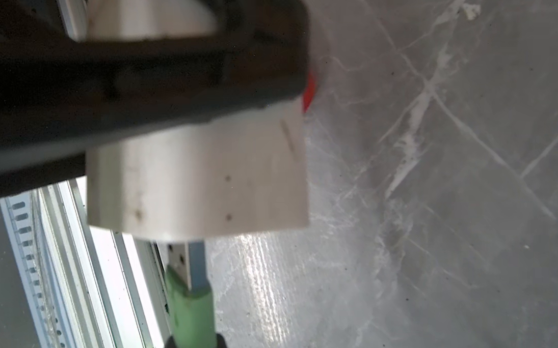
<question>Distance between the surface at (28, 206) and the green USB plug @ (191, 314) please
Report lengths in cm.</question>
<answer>26.0 cm.</answer>
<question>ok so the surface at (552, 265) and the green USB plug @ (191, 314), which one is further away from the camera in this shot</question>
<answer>The surface at (552, 265).</answer>
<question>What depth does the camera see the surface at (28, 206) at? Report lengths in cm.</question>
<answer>25.0 cm.</answer>
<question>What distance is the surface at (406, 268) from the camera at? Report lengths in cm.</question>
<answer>19.7 cm.</answer>
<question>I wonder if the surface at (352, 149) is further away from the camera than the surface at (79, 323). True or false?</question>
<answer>False.</answer>
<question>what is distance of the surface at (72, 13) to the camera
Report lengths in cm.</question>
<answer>21.1 cm.</answer>
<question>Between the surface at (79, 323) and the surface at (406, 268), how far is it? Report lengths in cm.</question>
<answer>24.5 cm.</answer>
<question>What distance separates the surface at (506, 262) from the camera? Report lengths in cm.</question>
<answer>18.8 cm.</answer>
